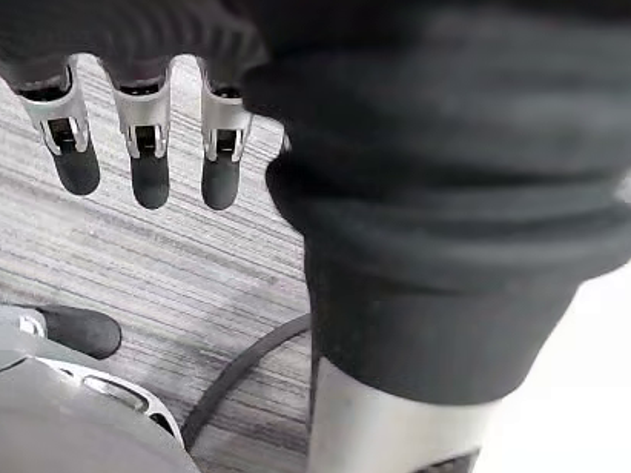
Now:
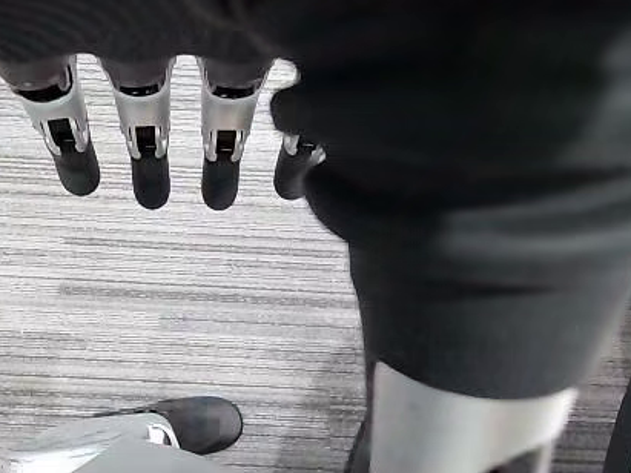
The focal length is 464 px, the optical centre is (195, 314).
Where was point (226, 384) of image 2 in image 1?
[115, 307]
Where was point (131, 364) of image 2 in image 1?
[30, 263]
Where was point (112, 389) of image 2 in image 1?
[5, 280]
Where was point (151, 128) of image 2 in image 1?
on the gripper
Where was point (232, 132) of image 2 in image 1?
on the gripper
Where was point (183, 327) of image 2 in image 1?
[91, 244]
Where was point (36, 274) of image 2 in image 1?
out of view
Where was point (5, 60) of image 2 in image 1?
on the gripper
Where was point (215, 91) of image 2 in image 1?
on the gripper
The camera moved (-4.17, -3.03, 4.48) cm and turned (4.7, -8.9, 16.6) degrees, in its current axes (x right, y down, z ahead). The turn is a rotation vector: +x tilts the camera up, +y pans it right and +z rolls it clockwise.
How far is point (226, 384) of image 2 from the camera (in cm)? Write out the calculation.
In image 1: (115, 307)
Lens distortion: small
Corrected for the turn = (115, 307) rotated by (-4.7, 8.9, -16.6) degrees = (194, 357)
Disparity in x = 194 − 226 = -32 px
Pixels from centre = 194 − 195 = -1 px
Depth = (focal length × move right − pixels from centre × move ahead) ÷ disparity = (464 × (-4.17) − (-1) × 4.48) ÷ (-32) = (-1934.88 − (-4.48)) ÷ (-32) = -1930.4 ÷ (-32) = 60.3 cm
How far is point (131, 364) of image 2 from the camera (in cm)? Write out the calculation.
In image 1: (30, 263)
Lens distortion: small
Corrected for the turn = (30, 263) rotated by (-4.7, 8.9, -16.6) degrees = (105, 339)
Disparity in x = 105 − 131 = -26 px
Pixels from centre = 105 − 195 = -90 px
Depth = (focal length × move right − pixels from centre × move ahead) ÷ disparity = (464 × (-4.17) − (-90) × 4.48) ÷ (-26) = (-1934.88 − (-403.2)) ÷ (-26) = -1531.68 ÷ (-26) = 58.9 cm
